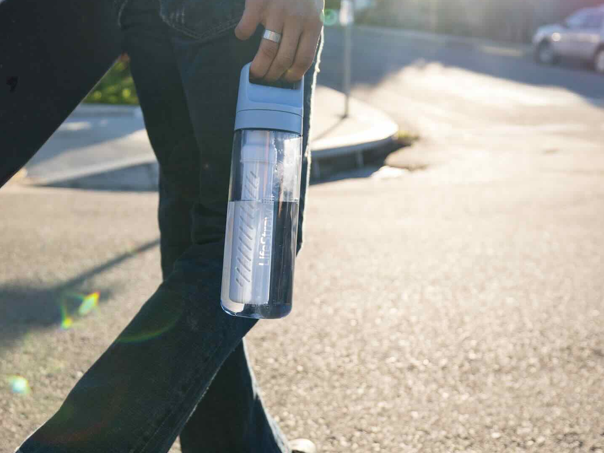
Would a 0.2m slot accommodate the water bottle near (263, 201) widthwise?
Yes.
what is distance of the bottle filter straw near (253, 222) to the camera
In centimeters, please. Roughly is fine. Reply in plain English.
From the lens, the bottle filter straw near (253, 222) is about 112cm away.
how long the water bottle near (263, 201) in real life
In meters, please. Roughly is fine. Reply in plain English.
In real life, the water bottle near (263, 201) is about 0.24m long.
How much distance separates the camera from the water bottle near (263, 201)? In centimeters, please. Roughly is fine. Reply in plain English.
From the viewpoint of this photo, the water bottle near (263, 201) is 113cm away.
